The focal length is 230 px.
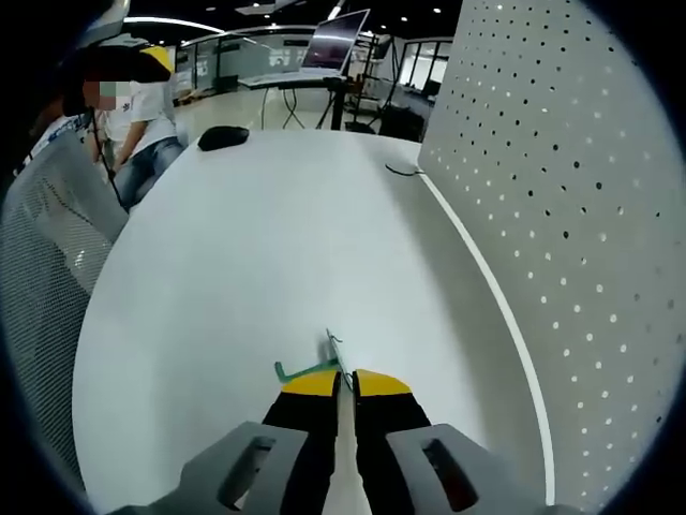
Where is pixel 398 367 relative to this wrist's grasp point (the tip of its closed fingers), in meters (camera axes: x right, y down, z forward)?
(0.024, 0.014, 0.012)

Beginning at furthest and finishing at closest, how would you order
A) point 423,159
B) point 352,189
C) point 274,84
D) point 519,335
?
point 274,84 → point 423,159 → point 352,189 → point 519,335

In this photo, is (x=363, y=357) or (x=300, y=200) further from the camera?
(x=300, y=200)

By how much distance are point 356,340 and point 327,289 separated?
1.81 inches

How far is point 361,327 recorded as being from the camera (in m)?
0.156

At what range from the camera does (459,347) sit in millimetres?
155

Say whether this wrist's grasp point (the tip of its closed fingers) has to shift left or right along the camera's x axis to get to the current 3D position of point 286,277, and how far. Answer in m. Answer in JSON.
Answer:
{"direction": "left", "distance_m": 0.058}

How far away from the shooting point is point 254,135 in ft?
1.207

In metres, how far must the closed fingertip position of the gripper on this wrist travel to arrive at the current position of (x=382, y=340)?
0.028

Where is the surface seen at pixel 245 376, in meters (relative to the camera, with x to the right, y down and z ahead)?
(-0.063, 0.069, 0.120)

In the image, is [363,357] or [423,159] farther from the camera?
[423,159]

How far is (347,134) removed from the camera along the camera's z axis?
42.1 centimetres

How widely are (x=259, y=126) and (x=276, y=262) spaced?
3.322 metres

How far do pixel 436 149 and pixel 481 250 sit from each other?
0.167 meters

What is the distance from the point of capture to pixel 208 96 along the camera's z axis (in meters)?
3.973

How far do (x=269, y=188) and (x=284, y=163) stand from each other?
0.238 ft

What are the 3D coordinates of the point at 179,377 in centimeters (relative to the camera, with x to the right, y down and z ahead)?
(-11.1, 7.4, 10.6)

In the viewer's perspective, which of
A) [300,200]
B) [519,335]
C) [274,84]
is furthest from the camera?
[274,84]

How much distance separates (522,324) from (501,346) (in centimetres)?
2.9

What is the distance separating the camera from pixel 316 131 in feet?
1.351

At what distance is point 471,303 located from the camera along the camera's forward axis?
0.605 ft

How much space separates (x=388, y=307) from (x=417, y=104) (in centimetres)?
261.5

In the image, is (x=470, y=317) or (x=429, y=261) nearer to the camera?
(x=470, y=317)

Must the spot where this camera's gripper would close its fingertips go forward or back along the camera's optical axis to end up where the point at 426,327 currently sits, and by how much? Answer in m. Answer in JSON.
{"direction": "forward", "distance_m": 0.035}

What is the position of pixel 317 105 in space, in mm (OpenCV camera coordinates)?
(-533, -2976, 3435)

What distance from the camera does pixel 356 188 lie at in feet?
0.901

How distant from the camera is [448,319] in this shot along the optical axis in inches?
6.72
